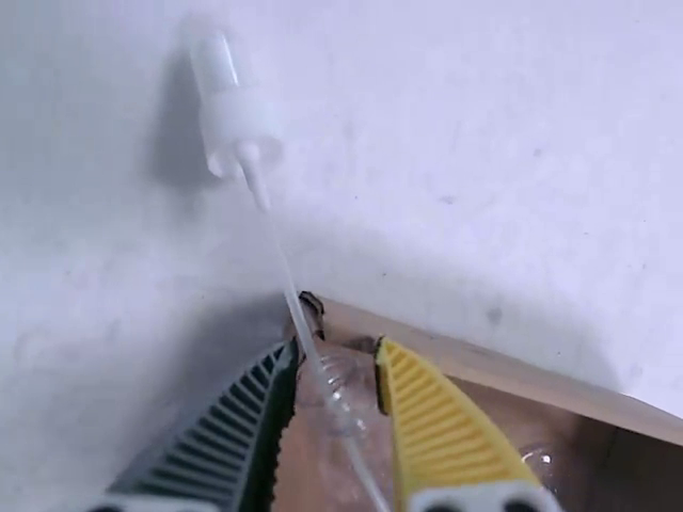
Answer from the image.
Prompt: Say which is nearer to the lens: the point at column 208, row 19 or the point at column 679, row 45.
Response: The point at column 208, row 19

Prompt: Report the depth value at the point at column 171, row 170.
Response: About 175 millimetres

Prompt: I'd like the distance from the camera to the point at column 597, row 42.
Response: About 206 millimetres

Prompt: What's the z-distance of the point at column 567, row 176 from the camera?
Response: About 208 millimetres

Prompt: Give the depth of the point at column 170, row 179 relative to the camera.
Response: About 175 millimetres

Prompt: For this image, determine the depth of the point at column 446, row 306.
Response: About 201 millimetres

